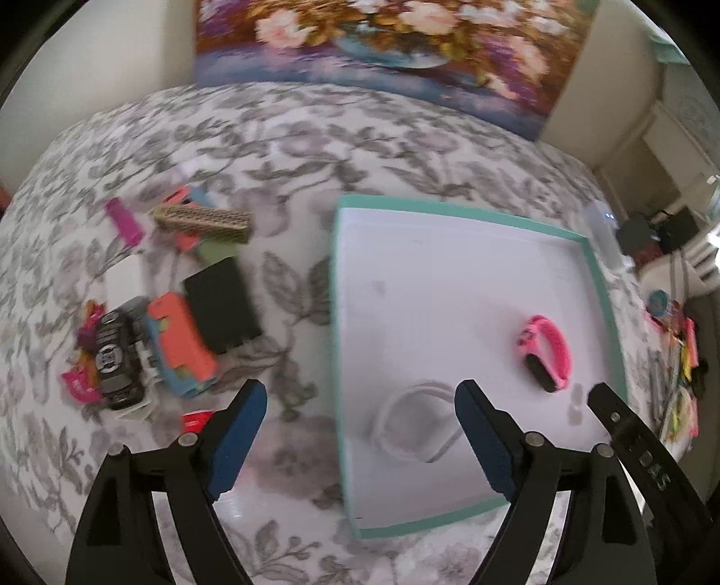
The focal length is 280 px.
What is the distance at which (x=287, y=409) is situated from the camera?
0.168 m

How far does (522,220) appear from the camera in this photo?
222 millimetres

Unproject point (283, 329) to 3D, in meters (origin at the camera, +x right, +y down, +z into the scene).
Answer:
(-0.052, 0.014, 0.185)

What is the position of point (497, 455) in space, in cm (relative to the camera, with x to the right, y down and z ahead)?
(4.3, 4.6, 7.0)

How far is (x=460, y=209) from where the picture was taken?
212mm

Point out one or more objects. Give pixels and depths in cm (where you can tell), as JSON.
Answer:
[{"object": "white wristband", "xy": [414, 423], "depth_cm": 17.3}, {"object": "pink wristband", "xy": [547, 347]}, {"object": "magenta stick", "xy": [123, 221]}, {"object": "orange case", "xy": [180, 338], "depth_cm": 15.2}, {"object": "black charger", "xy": [223, 304], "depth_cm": 15.8}, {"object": "teal-rimmed white tray", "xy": [599, 288]}]

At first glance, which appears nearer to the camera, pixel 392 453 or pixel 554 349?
pixel 392 453

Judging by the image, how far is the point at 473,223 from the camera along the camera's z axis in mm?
227

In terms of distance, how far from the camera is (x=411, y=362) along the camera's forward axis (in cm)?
18.8

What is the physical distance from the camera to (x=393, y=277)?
0.208 m

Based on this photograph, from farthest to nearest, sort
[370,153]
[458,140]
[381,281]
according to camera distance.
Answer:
[458,140] > [370,153] > [381,281]

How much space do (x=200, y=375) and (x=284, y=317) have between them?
0.071 metres

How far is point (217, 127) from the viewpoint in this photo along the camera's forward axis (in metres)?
0.252

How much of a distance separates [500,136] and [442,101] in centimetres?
10.5

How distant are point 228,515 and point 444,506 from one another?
0.494 ft

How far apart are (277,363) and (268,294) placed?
0.166ft

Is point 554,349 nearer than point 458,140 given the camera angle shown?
Yes

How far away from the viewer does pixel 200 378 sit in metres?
0.147
